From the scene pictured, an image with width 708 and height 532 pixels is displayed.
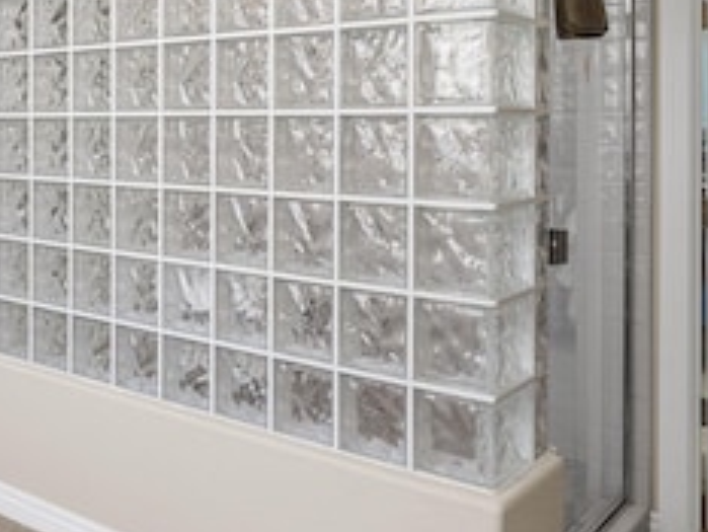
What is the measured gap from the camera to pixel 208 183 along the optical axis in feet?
7.07

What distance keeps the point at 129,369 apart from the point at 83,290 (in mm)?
255

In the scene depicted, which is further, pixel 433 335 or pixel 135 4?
pixel 135 4

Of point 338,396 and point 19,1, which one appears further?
point 19,1

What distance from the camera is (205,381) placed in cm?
224

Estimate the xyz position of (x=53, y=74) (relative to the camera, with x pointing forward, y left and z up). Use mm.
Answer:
(2488, 817, 520)

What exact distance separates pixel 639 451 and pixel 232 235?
1.27 m

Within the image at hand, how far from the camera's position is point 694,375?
8.40 ft

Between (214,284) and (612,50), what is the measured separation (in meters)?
1.20

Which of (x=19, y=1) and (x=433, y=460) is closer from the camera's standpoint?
(x=433, y=460)

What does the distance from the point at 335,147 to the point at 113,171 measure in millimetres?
723

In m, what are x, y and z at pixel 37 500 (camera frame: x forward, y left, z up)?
(2.65, 0.86, -0.62)

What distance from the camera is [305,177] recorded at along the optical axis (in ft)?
6.52

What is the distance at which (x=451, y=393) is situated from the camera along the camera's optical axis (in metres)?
1.84

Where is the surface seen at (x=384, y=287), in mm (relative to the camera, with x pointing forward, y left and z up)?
(1889, -56, -33)

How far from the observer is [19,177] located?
2.62 meters

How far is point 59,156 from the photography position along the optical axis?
8.23ft

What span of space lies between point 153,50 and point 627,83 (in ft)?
4.04

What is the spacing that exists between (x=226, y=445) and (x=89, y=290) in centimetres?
60

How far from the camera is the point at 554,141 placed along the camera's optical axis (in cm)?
245

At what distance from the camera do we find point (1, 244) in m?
2.72
